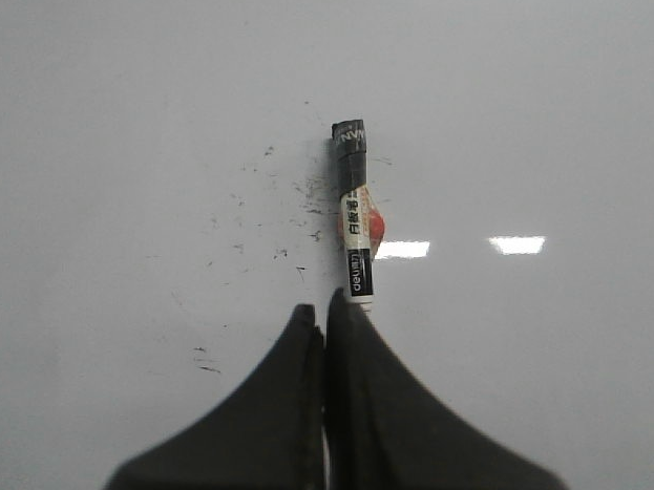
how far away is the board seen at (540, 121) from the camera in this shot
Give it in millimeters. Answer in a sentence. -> From where the picture was taken, the board seen at (540, 121) is about 340 millimeters away.
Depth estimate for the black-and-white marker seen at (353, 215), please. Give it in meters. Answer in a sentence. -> The camera is separated from the black-and-white marker seen at (353, 215) by 0.310 meters.
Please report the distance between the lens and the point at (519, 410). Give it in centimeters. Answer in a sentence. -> Looking through the camera, the point at (519, 410) is about 32.4 centimeters away.
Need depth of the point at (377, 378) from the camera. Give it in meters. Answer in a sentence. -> From the lens, the point at (377, 378) is about 0.087 meters away.
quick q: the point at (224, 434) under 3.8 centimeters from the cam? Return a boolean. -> false
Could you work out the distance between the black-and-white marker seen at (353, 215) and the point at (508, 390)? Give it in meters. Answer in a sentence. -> The actual distance between the black-and-white marker seen at (353, 215) and the point at (508, 390) is close to 0.146 meters.
